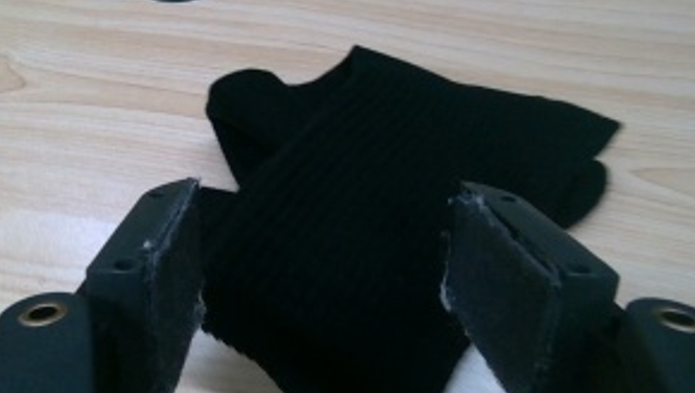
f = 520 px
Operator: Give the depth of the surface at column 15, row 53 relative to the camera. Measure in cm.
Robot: Approximately 22.7 cm
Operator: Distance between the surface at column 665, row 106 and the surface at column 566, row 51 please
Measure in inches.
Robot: Approximately 1.7 in
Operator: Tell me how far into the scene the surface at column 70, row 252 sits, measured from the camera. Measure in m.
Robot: Approximately 0.172 m
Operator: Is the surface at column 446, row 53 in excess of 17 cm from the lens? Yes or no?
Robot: Yes
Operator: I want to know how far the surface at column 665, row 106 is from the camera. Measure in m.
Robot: Approximately 0.216 m
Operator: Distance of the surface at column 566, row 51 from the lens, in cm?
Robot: Approximately 23.2 cm
